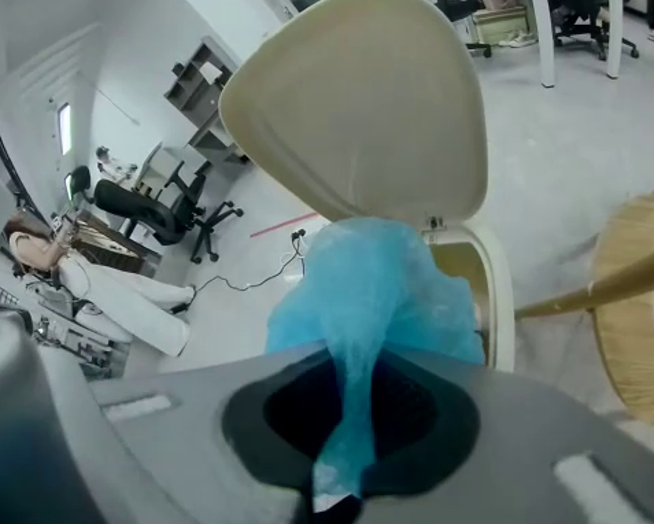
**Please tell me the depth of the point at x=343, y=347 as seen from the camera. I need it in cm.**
9.3

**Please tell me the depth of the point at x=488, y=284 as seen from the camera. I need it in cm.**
17.0

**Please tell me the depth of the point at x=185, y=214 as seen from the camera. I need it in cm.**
142.2

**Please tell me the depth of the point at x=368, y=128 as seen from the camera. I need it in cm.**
11.4

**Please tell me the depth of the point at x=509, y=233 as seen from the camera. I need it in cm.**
47.1

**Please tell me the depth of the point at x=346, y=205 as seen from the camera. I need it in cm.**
22.1

